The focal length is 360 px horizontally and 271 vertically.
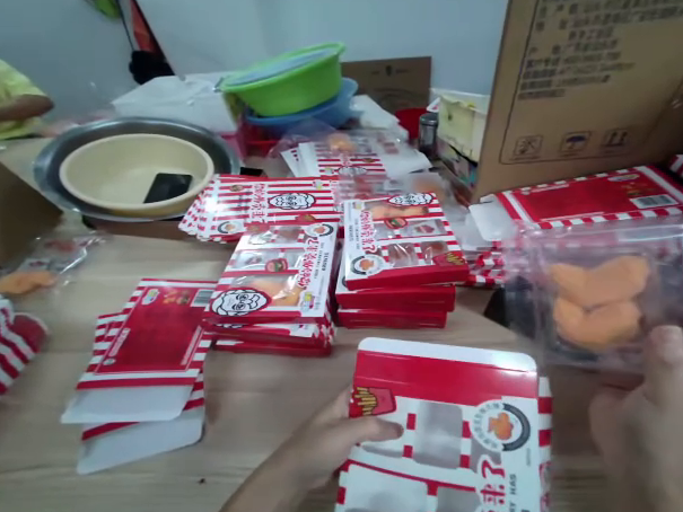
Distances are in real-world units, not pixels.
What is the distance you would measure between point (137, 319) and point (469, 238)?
457 mm

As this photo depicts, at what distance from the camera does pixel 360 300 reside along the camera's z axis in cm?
39.6

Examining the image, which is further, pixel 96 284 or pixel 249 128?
pixel 249 128

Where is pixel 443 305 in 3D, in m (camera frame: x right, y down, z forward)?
(0.115, 0.075, 0.390)

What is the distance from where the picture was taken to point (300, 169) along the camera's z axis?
75.9 centimetres

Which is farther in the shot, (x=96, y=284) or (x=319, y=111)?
(x=319, y=111)

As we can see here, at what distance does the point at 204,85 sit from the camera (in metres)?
0.943

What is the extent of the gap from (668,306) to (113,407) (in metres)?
0.520

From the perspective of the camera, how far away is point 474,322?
0.441m

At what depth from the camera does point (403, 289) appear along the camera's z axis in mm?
372

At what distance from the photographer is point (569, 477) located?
0.963ft

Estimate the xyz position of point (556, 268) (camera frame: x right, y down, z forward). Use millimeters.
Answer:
(157, 12, 250)

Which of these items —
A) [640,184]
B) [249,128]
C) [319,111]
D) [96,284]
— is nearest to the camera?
[640,184]

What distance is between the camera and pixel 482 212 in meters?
0.495

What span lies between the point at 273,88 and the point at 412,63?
1.331 m

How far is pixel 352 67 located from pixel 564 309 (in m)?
2.008

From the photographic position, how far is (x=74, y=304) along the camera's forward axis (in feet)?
2.017

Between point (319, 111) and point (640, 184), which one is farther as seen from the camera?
point (319, 111)

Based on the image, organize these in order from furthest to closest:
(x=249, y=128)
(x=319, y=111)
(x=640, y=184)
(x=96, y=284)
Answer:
1. (x=249, y=128)
2. (x=319, y=111)
3. (x=96, y=284)
4. (x=640, y=184)

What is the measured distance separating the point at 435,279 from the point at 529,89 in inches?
11.90

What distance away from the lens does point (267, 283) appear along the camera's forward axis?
405 millimetres

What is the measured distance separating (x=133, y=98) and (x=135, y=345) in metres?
0.746

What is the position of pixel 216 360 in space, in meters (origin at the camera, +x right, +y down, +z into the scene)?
(-0.161, 0.182, 0.470)
